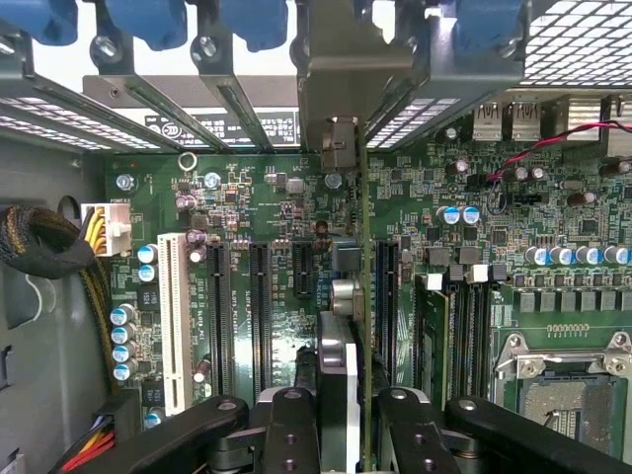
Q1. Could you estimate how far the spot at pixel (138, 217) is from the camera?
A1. 186 mm

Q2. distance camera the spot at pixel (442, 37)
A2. 77 mm

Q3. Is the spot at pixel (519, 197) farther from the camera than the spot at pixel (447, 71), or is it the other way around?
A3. the spot at pixel (519, 197)

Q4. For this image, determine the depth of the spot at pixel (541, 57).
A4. 122 mm

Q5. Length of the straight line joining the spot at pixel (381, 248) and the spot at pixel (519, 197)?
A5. 69 mm

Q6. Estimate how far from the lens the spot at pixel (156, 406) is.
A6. 191 mm

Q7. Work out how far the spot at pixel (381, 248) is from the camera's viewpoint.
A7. 183 mm

